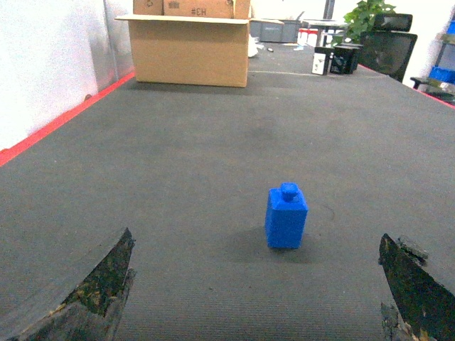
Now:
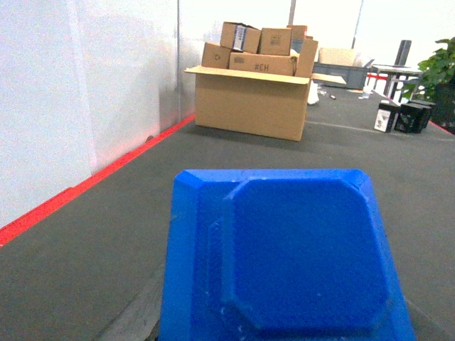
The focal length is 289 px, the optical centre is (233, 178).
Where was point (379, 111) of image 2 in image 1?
[316, 55]
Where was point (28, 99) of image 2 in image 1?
out of view
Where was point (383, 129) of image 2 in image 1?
[320, 72]
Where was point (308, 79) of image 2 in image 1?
[247, 21]
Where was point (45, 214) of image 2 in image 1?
out of view
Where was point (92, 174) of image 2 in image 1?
[28, 134]
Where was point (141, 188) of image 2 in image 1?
[90, 140]
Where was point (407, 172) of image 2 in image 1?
[346, 103]
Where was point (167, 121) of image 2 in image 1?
[104, 79]
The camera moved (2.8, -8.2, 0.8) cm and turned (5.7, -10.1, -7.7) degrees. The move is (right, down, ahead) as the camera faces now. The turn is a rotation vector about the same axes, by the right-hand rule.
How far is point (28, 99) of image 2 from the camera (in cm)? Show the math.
In image 1: out of view, so can't triangulate
Depth ≈ 57.3 cm
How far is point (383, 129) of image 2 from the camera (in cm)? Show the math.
In image 1: (320, 72)
Lens distortion: small
Without the rotation = (320, 72) rotated by (-5.7, 10.1, 7.7) degrees = (388, 113)
Shift in y = 113 − 129 = -16 px
Pixels from centre = 113 − 178 = -65 px
Depth = (focal length × move down − pixels from centre × move ahead) / shift = (289 × (-8.2) − (-65) × 0.8) / (-16) = (-2369.8 − (-52)) / (-16) = -2317.8 / (-16) = 144.9 cm
